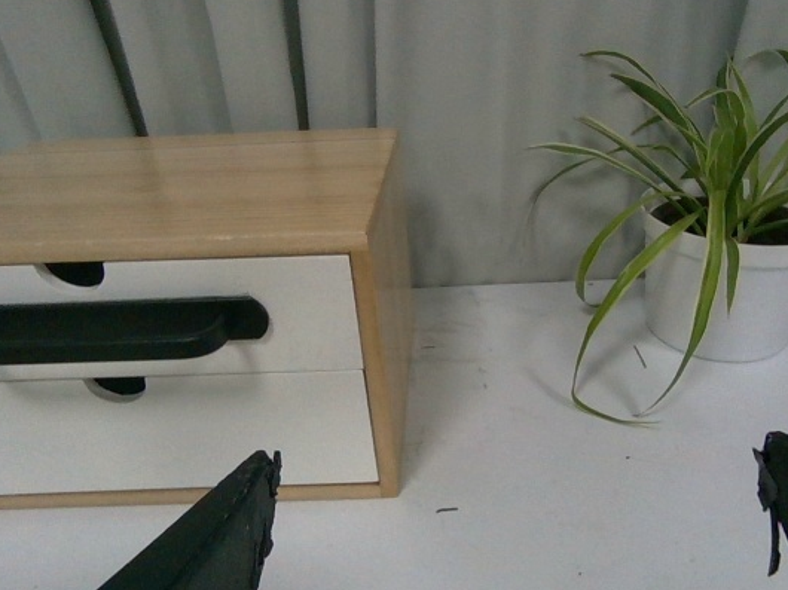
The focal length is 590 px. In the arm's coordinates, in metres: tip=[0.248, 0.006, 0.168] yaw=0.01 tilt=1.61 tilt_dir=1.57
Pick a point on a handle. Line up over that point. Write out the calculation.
Handle: at (110, 330)
Where the gripper would land: below the image
Offset right in the image ~ -0.201 m
Offset up in the image ~ 0.216 m
Image right, in the arm's axes = (cos(yaw), sin(yaw)) = (cos(0.01), sin(0.01)) = (1.000, 0.010)
Image up, in the arm's axes = (-sin(yaw), cos(yaw)) = (-0.010, 1.000)
Move = offset right * image right + offset up * image up = -0.201 * (1.000, 0.010) + 0.216 * (-0.010, 1.000) = (-0.203, 0.214) m
New position = tip + move = (0.248, 0.006) + (-0.203, 0.214) = (0.045, 0.220) m
Length of the move = sqrt((-0.203)**2 + 0.214**2) = 0.295 m
Lined up before moving (within 0.02 m)? 0.295 >= 0.02, so no
